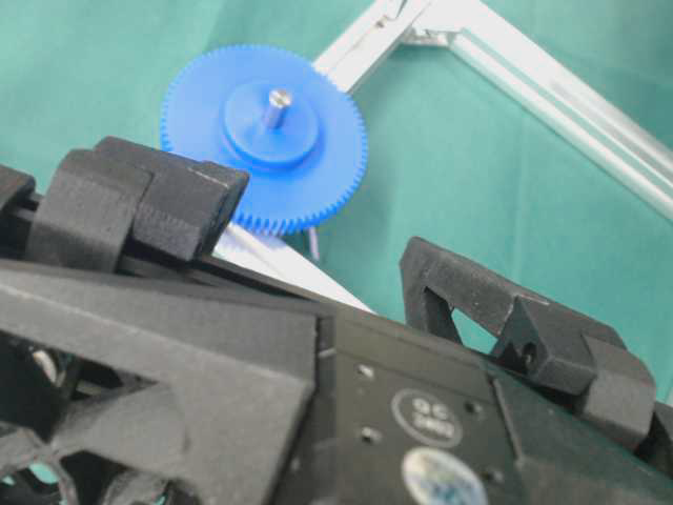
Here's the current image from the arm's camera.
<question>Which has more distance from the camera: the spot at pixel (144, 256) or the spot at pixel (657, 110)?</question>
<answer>the spot at pixel (657, 110)</answer>
